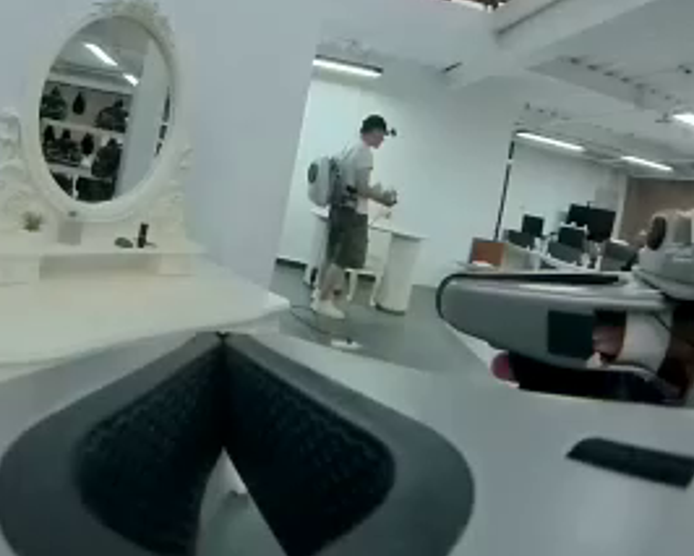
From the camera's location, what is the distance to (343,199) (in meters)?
3.27

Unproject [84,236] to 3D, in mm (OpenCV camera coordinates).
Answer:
(-732, -79, 970)

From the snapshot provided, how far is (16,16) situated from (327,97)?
3.04m

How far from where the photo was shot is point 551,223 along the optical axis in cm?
539.4

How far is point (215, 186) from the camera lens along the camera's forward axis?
58.44 inches

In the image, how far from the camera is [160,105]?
1.10 metres

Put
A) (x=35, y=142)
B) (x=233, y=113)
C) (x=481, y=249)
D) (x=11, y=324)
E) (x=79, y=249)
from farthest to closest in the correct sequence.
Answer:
(x=481, y=249) → (x=233, y=113) → (x=79, y=249) → (x=35, y=142) → (x=11, y=324)

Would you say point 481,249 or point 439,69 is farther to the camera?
point 481,249

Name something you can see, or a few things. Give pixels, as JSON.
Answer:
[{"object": "oval mirror", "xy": [108, 108]}]

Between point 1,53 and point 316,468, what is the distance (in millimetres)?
2107

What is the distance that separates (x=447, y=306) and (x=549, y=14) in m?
3.22

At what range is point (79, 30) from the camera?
71.6cm

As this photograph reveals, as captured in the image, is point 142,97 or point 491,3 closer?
point 142,97

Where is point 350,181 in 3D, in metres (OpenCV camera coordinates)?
(0.048, -0.767, 3.205)

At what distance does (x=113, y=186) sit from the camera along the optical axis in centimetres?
112.2

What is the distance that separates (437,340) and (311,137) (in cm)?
221.2

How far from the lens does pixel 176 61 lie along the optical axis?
1006 mm

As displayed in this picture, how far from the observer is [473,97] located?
423.3cm
